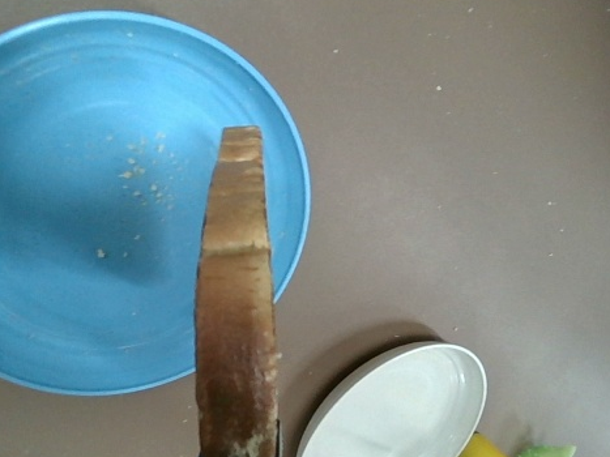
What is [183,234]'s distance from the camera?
0.276 m

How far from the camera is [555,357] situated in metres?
0.556

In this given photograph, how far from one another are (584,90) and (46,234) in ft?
1.285

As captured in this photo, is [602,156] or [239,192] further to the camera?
[602,156]

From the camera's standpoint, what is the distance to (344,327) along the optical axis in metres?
0.379

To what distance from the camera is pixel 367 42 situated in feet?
0.974

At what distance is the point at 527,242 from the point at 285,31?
0.291 metres

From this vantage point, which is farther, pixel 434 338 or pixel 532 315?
pixel 532 315

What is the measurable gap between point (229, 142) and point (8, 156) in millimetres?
114

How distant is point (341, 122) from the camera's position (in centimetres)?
30.8

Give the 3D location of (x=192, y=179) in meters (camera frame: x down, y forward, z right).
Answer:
(-0.026, 0.267, -0.060)

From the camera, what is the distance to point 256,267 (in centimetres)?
11.8

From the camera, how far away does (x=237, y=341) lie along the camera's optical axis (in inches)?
4.27

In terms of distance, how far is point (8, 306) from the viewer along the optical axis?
0.243 m

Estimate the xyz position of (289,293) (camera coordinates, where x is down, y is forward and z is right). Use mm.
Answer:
(44, 341, -11)

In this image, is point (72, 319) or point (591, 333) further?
point (591, 333)

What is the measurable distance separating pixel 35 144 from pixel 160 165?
2.29 inches
